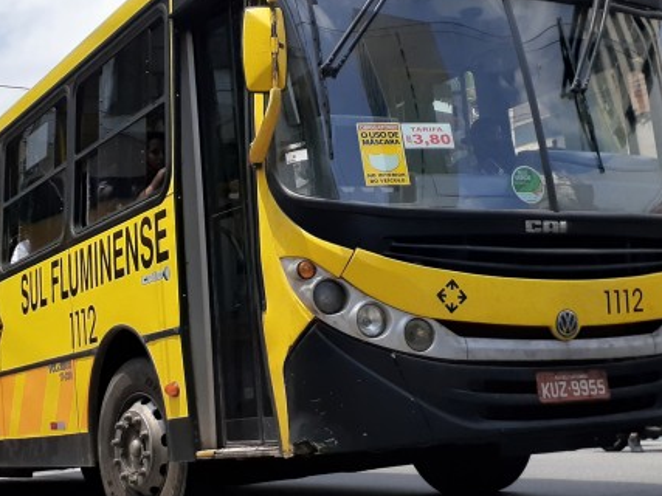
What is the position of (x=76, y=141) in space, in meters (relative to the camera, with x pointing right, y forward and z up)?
(-1.74, 8.64, 0.73)

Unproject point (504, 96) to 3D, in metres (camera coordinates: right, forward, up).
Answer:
(0.88, 6.41, 0.76)

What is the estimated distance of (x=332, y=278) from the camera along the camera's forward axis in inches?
229

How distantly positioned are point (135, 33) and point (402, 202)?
2.66 m

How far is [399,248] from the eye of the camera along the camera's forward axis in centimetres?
590

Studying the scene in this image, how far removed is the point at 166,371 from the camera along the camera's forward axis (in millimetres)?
7041

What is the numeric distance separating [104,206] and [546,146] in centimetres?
303

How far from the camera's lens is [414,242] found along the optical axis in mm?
5938

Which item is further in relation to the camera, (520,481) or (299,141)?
(520,481)

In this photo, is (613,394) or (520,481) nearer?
(613,394)

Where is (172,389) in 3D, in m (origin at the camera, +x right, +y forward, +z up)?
(-0.87, 6.95, -0.78)

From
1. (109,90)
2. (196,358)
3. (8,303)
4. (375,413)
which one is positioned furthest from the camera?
(8,303)

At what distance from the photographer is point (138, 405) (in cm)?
751

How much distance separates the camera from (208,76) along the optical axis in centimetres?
709

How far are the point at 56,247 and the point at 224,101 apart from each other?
2455mm

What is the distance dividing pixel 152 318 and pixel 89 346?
106 cm

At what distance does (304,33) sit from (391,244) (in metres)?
1.14

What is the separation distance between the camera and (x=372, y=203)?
19.5ft

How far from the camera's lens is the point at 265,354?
615 cm

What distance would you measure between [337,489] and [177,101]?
512 centimetres

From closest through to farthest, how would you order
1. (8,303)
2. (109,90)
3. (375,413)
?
(375,413) < (109,90) < (8,303)

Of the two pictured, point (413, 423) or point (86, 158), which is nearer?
point (413, 423)

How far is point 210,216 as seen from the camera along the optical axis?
6.96 m
